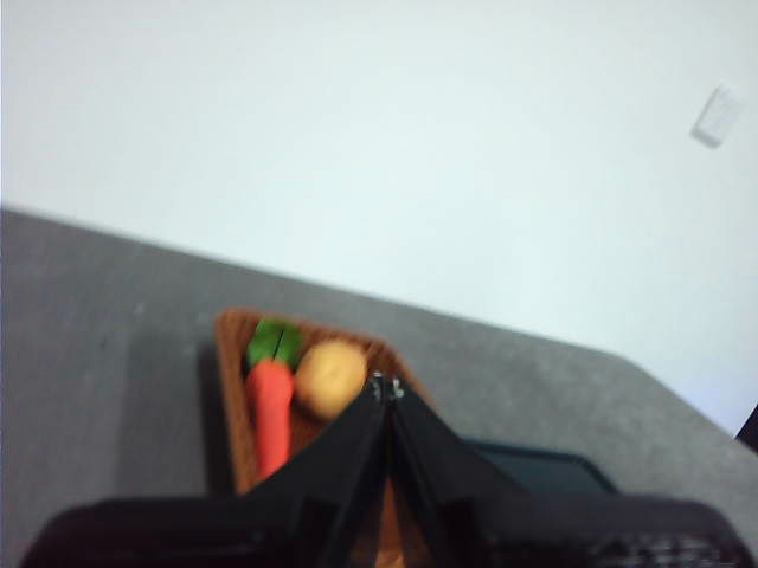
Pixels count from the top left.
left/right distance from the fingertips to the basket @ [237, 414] 10.3 cm left.
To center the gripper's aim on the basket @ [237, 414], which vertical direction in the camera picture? Down.
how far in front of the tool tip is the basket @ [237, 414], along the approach Roughly 20.0 cm.
